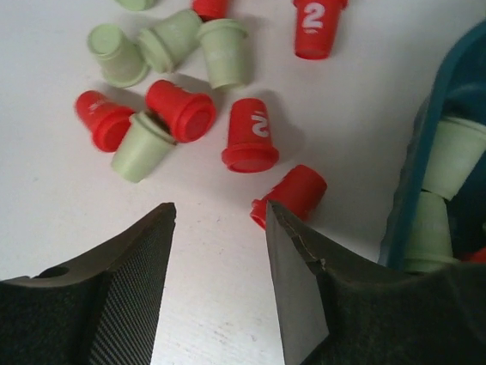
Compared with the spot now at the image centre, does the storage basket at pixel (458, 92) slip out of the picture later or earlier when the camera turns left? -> Earlier
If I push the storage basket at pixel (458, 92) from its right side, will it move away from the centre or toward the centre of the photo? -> Toward the centre
